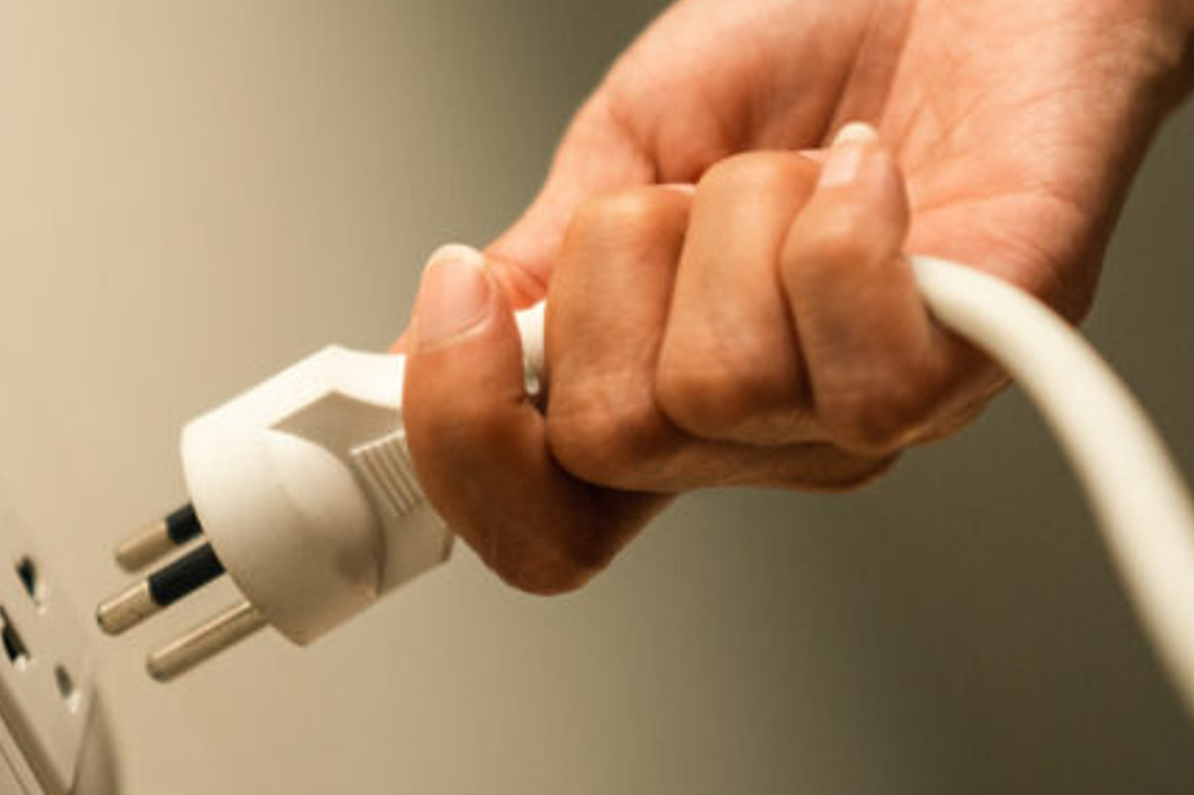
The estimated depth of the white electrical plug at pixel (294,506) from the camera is 24.7 cm.
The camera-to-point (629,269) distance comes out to 24.9 cm.
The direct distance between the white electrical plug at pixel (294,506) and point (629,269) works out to 4.7 cm.
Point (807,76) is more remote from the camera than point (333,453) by 9.3 cm.
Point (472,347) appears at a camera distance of 25.0 cm.
